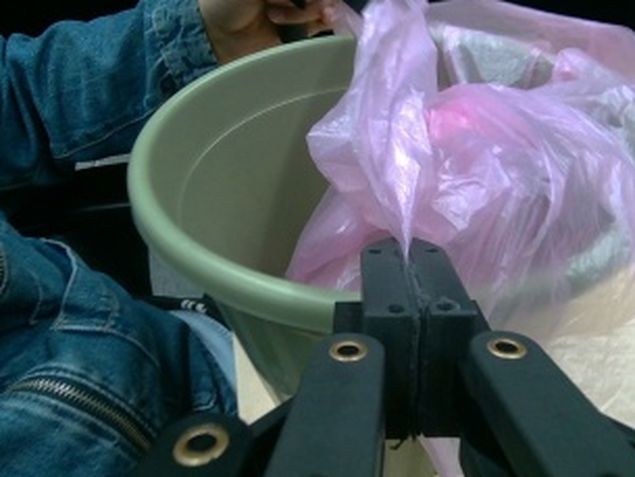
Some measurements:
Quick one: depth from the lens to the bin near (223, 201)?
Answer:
Around 0.256 m.
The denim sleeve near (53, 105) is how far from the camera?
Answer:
Around 0.390 m.
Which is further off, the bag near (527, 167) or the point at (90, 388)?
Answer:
The point at (90, 388).
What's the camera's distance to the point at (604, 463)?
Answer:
Around 0.046 m.
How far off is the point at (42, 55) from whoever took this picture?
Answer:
Around 0.387 m.
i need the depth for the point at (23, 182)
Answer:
Around 0.424 m.
